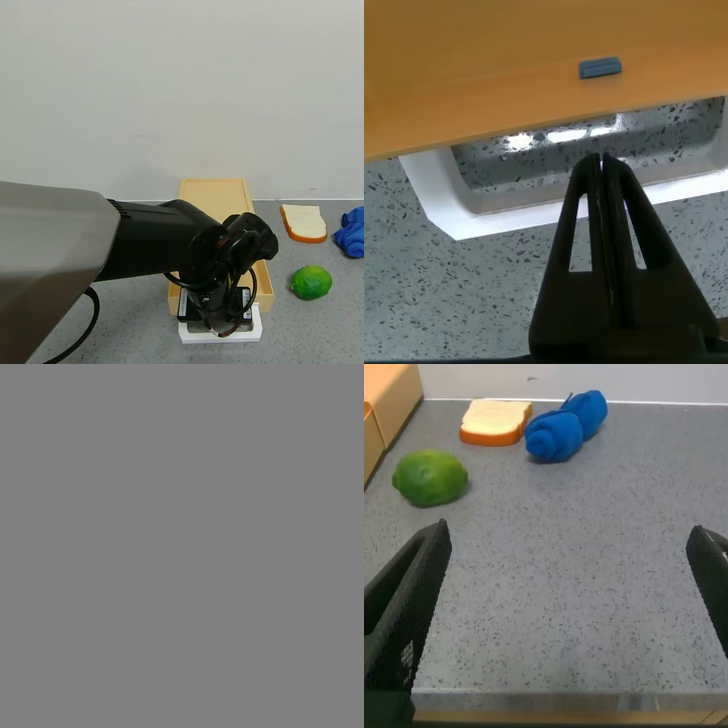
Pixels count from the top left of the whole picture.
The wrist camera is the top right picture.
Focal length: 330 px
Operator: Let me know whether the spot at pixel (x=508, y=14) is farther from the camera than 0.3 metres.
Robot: No.
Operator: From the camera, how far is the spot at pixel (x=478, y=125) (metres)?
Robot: Approx. 0.094 metres.
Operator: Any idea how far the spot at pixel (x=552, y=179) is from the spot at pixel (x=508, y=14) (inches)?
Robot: Approx. 3.1 inches.
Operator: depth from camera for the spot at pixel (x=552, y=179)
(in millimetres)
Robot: Approx. 169 millimetres.
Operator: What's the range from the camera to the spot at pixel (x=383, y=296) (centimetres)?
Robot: Approx. 20.3 centimetres.
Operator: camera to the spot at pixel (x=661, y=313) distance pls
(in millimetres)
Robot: Approx. 67 millimetres.
